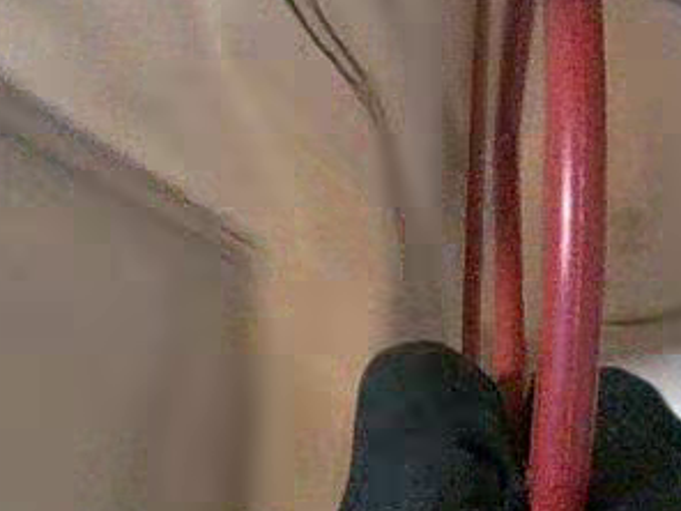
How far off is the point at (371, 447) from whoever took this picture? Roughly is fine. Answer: Roughly 7 cm.
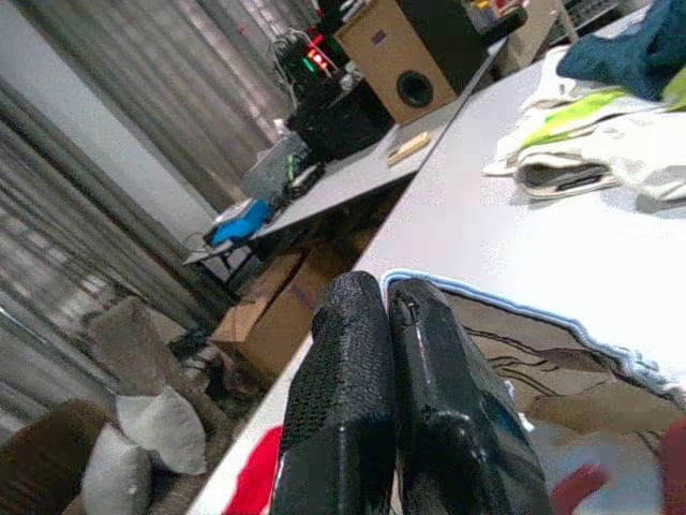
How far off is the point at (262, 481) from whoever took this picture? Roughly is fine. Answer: Roughly 45 cm.
